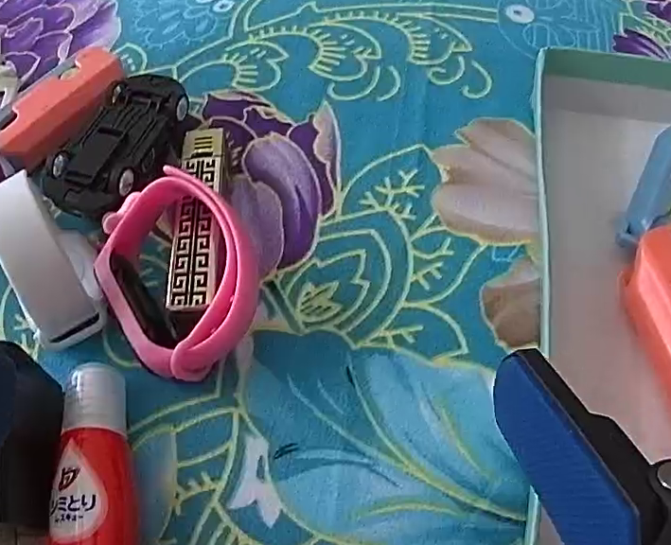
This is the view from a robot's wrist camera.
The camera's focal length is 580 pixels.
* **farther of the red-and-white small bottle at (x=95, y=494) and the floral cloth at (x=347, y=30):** the floral cloth
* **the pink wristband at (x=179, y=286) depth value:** 17.2 cm
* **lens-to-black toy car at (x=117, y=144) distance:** 20.1 cm
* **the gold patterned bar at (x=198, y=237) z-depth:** 18.3 cm
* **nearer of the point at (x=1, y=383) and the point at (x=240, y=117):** the point at (x=1, y=383)
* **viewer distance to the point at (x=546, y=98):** 22.2 cm
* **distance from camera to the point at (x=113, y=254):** 17.7 cm
